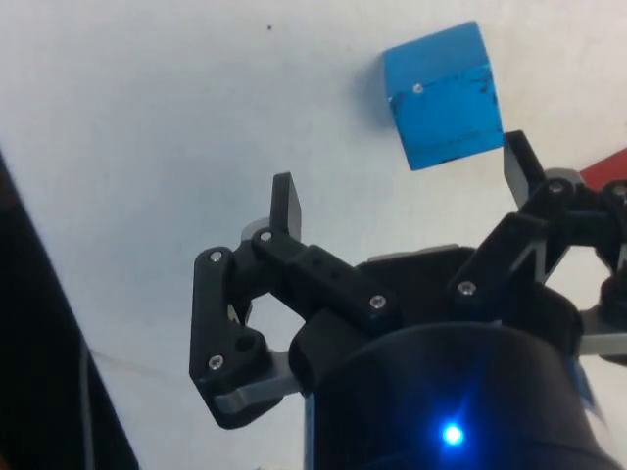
Let me know whether the point at (78,124) is farther from the camera than 170 millimetres.
Answer: yes
How far does the point at (20,122) lie from the point of view of this shot? A rough figure will do.
Answer: about 371 millimetres
Estimate the distance that separates the point at (255,51) and the blue block at (442,94). A rough figure will do.
Answer: about 109 millimetres
